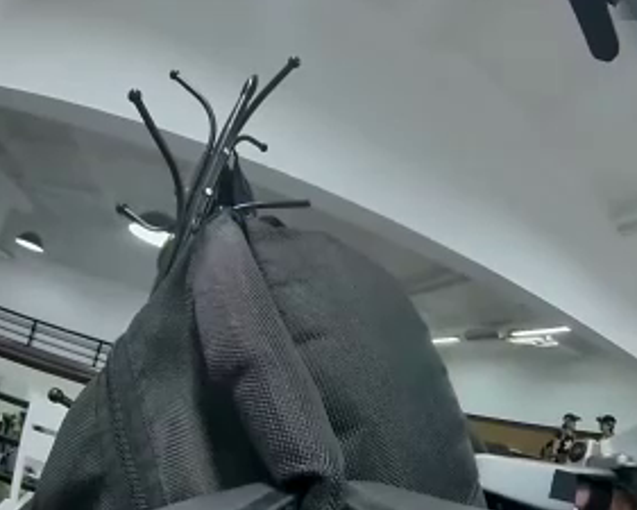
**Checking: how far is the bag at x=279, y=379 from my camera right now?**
10.9cm.

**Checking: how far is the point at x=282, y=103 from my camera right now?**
182.1cm.

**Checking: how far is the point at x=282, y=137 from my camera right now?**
175.1cm.

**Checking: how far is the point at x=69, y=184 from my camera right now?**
392.7cm.

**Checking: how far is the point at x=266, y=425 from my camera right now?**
10.0cm.

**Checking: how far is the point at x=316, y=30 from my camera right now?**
203.7cm.

